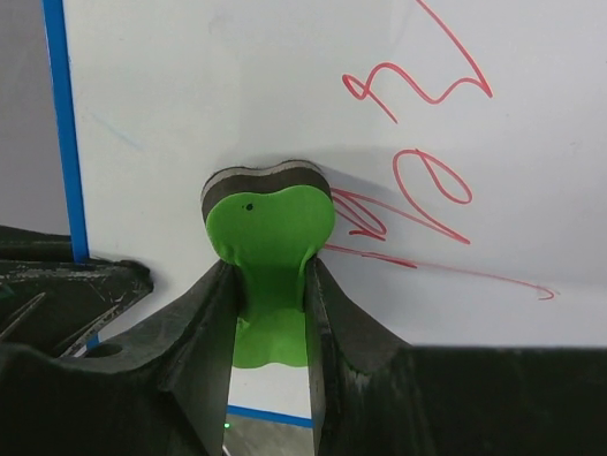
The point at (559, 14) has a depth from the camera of 11.6 centimetres.
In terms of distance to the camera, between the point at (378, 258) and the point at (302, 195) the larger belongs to the point at (378, 258).
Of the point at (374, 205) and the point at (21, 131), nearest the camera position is the point at (374, 205).
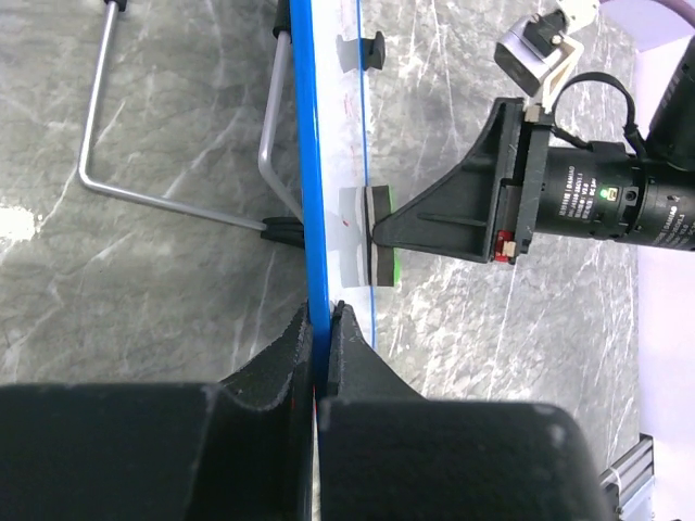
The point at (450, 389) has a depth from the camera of 40.7 centimetres.
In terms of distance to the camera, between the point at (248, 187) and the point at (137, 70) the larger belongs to the point at (248, 187).
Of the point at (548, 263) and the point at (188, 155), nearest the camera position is the point at (188, 155).
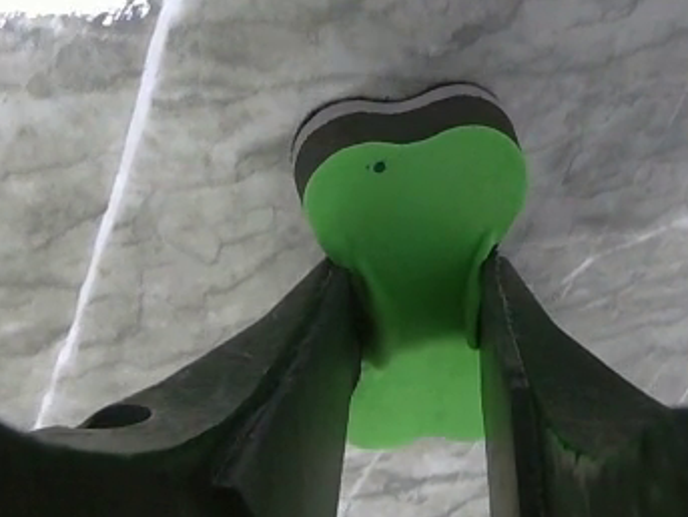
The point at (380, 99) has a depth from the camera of 13.5 centimetres.
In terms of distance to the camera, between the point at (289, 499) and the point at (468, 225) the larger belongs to the point at (468, 225).
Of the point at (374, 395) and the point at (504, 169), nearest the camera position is the point at (504, 169).
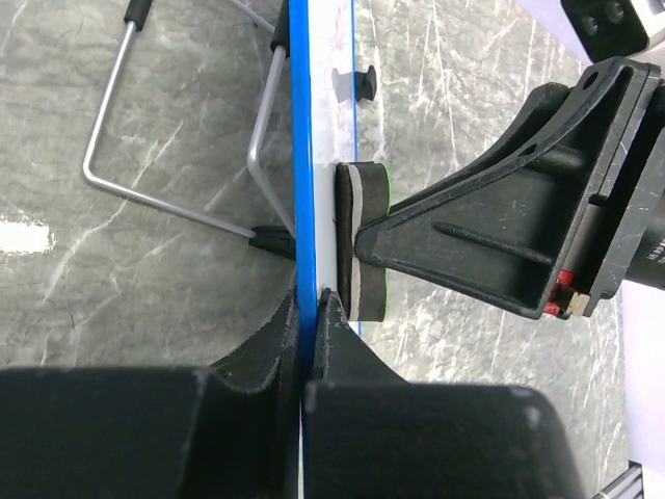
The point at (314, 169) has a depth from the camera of 12.9 centimetres.
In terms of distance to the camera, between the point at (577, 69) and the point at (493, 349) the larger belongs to the point at (577, 69).
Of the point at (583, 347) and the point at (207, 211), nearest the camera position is the point at (207, 211).
